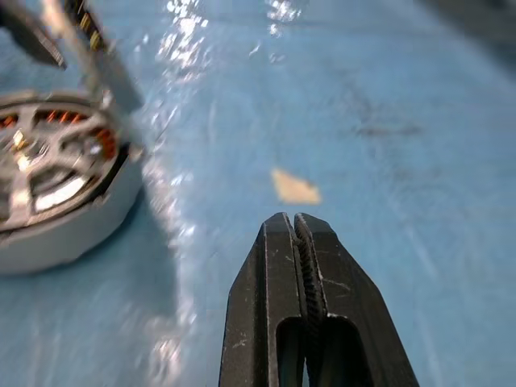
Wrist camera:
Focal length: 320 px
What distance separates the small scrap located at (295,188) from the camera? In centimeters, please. 18.4 centimeters
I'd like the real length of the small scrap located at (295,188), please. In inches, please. 1.2 inches
